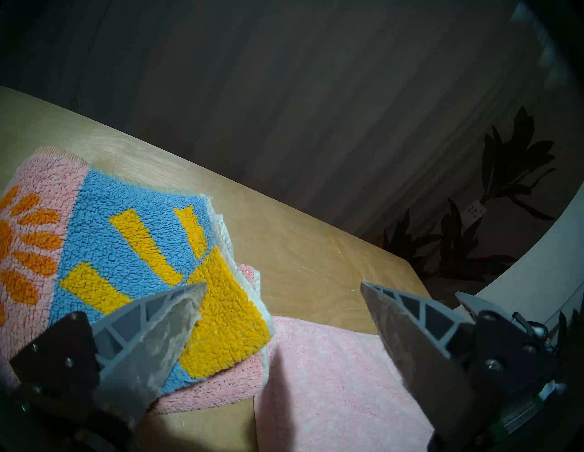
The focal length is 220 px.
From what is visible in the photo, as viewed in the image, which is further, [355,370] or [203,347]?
[355,370]

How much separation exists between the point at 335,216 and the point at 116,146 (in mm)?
1021

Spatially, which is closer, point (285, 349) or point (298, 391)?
point (298, 391)

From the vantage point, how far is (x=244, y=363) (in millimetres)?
144

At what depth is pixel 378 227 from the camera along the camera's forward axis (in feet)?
4.154

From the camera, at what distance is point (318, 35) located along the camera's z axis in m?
0.640

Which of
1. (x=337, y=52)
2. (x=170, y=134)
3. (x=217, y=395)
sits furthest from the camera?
(x=170, y=134)

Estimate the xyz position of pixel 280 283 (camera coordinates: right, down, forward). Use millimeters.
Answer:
(-9, 70, 262)

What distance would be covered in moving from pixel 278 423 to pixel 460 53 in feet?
4.055

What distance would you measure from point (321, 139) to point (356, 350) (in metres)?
0.801

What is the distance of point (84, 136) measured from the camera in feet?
0.744

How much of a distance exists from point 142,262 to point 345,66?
86.9 centimetres

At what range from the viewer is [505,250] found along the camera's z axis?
850 millimetres

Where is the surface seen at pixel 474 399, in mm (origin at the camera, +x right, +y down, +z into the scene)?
(47, 44, 41)

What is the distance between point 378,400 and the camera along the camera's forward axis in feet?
0.677

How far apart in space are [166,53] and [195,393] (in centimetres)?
86.8

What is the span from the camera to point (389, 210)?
1192mm

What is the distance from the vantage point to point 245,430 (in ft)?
0.436

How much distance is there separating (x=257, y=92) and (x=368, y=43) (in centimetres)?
42.1

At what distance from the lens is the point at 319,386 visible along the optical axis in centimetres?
18.6

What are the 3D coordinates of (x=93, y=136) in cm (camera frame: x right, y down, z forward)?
(-24.4, -11.0, 23.6)

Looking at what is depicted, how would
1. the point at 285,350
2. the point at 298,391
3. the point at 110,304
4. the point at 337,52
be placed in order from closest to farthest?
the point at 110,304 < the point at 298,391 < the point at 285,350 < the point at 337,52

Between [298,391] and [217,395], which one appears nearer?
[217,395]
